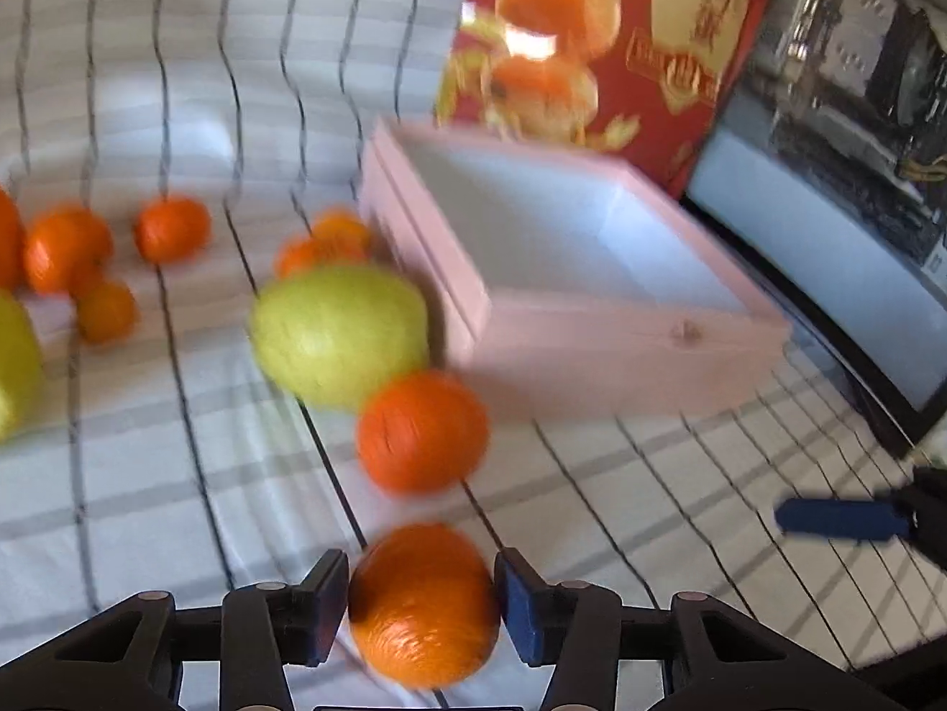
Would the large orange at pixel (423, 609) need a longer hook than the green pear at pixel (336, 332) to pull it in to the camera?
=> no
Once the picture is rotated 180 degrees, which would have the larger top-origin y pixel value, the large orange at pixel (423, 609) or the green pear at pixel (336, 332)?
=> the green pear
